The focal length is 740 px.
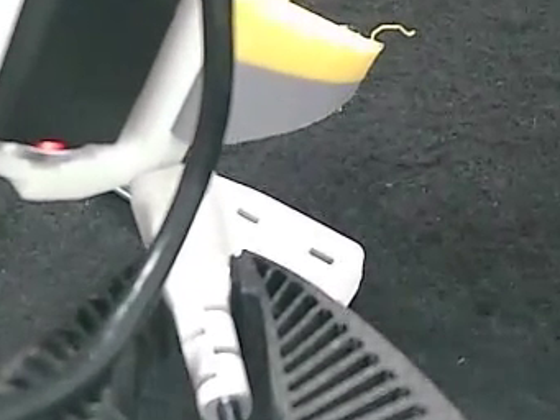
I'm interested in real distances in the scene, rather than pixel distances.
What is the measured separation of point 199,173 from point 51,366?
0.112 ft

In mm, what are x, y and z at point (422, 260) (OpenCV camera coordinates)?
(40, 14, 210)

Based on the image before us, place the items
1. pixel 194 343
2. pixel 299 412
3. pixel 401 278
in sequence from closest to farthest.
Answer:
pixel 299 412, pixel 194 343, pixel 401 278

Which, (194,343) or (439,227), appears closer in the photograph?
(194,343)

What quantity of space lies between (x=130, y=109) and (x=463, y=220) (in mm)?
125

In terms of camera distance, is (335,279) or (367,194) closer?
(335,279)

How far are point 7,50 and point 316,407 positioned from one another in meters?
0.062

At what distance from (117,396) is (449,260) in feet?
0.433

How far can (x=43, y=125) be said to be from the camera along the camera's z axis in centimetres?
11.0

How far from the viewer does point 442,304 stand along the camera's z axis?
0.204 meters

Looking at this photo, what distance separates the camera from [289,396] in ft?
0.316

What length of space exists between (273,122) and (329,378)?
5.6 cm

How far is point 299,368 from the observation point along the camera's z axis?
0.332ft

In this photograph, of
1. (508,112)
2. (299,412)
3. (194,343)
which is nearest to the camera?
(299,412)

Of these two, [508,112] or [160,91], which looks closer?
[160,91]

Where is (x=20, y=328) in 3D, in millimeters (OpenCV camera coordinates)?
(-68, 31, 196)

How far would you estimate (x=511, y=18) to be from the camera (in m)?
0.257

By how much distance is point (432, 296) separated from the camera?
205 mm

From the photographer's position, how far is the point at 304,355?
10.4cm

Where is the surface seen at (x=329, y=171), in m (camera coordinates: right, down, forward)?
(0.015, -0.012, 0.224)

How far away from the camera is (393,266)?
0.209 meters

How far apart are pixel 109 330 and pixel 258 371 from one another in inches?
0.97

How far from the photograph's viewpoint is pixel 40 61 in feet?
0.333
